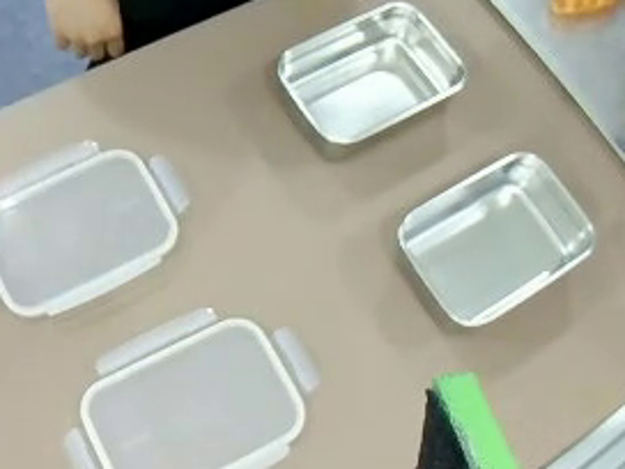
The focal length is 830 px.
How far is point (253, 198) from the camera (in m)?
0.843
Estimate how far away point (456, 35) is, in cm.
94.0
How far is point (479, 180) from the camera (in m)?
0.794
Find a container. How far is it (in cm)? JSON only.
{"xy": [384, 67], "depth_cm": 92.3}
